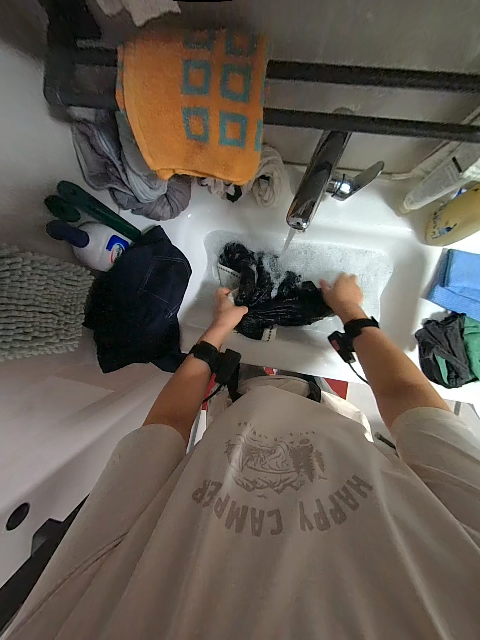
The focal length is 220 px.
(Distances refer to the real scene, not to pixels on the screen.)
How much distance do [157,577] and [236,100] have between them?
1.446ft

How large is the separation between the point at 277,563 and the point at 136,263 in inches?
20.36

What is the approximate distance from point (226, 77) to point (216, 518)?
0.435 meters

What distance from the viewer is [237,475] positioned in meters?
0.222

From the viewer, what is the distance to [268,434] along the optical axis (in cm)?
28.2

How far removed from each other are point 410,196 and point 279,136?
11.40 inches

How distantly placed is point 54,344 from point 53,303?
0.069 m

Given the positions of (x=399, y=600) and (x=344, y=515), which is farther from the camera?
(x=344, y=515)

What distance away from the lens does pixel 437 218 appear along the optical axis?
0.446m

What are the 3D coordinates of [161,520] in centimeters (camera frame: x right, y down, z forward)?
(-6.5, 16.7, 17.9)

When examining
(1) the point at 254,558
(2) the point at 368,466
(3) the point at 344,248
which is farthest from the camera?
(3) the point at 344,248

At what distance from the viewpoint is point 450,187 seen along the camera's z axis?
1.192 feet

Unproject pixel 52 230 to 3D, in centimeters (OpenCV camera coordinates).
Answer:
(-30.9, -14.9, 35.6)

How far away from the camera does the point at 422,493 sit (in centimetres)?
18.9

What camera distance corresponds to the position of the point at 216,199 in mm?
523

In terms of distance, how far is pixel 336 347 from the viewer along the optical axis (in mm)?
456

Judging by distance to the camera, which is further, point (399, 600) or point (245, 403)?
point (245, 403)

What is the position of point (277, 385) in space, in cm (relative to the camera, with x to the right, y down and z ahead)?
(7.6, 13.4, 44.1)

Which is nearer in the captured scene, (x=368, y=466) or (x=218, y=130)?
(x=368, y=466)

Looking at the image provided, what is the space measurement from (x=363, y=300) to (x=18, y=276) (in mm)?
677

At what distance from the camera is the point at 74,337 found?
39.7cm

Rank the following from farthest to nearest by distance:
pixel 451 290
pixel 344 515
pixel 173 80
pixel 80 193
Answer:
1. pixel 451 290
2. pixel 80 193
3. pixel 173 80
4. pixel 344 515

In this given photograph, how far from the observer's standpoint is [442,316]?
0.464 metres
